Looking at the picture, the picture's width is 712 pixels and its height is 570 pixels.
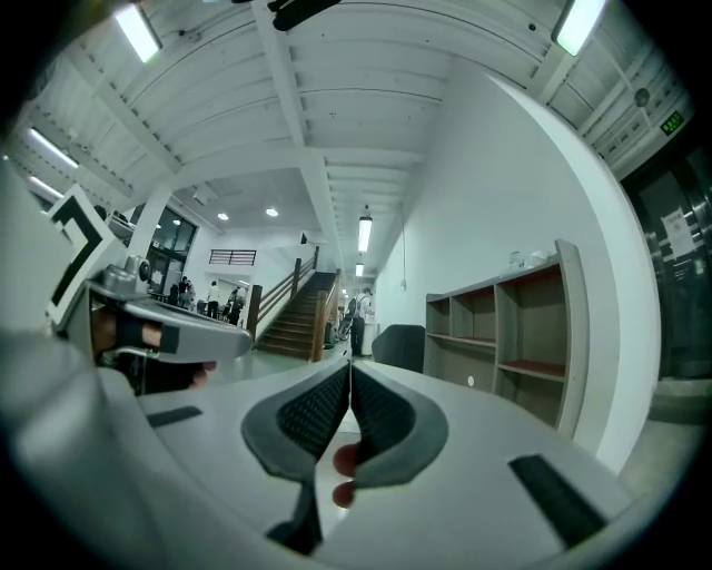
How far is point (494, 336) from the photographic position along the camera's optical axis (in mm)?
566

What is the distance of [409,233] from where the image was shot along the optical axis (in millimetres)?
1933

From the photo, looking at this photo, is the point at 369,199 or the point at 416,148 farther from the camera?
the point at 369,199

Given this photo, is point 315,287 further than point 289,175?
Yes

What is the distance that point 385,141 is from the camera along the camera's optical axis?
1384 mm

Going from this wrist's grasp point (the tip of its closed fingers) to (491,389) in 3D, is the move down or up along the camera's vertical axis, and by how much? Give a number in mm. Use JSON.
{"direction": "down", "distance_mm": 396}

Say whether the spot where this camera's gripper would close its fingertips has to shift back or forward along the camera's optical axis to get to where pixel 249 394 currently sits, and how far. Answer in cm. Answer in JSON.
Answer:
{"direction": "back", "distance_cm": 5.6}

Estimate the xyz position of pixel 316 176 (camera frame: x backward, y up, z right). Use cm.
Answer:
(-177.2, 124.4, -45.2)

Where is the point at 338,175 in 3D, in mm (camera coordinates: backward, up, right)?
(-1937, 1362, -204)

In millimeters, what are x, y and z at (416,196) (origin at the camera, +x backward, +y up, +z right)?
(-1690, 947, 689)

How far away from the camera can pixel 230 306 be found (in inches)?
137.63

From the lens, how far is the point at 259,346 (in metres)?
2.916

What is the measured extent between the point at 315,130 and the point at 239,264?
5.656 meters

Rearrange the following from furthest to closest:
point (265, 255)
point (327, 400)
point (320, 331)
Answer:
point (265, 255), point (320, 331), point (327, 400)

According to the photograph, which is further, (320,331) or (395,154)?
(320,331)

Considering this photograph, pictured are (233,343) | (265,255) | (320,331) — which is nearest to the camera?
(233,343)

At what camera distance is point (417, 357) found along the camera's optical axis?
110.3cm

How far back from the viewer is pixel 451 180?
3.119ft

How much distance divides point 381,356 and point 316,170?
77.66 inches

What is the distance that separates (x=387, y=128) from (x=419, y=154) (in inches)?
15.67

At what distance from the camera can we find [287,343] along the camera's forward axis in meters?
3.089

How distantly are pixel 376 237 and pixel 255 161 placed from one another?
100.70 inches

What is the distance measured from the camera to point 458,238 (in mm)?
908

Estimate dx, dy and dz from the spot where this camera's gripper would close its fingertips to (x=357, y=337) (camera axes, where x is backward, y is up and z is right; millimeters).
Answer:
(-3401, -1160, 70)

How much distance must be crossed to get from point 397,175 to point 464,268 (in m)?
1.614

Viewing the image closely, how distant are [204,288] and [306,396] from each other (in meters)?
7.944

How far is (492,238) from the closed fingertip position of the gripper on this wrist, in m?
0.850
